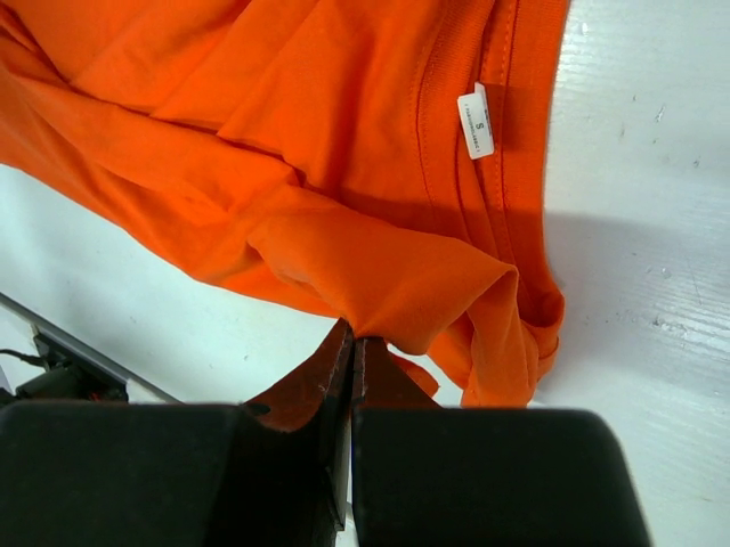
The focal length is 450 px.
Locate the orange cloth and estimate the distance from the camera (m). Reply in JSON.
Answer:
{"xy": [388, 309], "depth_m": 0.146}

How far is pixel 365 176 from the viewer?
0.787ft

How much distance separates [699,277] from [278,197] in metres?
0.212

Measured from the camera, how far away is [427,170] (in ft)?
0.722

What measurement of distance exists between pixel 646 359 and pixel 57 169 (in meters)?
0.461

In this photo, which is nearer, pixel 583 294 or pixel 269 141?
pixel 583 294

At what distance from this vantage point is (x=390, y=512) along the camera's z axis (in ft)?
0.095

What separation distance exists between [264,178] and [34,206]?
36.2 centimetres

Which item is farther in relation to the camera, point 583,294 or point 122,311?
point 122,311

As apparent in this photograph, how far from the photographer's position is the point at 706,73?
15.6cm

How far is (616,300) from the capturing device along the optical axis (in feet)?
0.663

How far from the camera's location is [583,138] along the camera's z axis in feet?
0.603

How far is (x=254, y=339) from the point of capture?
1.174 feet

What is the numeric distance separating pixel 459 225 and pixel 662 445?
0.147m

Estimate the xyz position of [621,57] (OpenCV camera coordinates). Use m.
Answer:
(0.093, -0.080, 0.167)

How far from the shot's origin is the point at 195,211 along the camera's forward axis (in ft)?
1.068

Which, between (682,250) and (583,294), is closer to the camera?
(682,250)

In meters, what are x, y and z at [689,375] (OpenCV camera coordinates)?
(0.141, 0.047, 0.198)
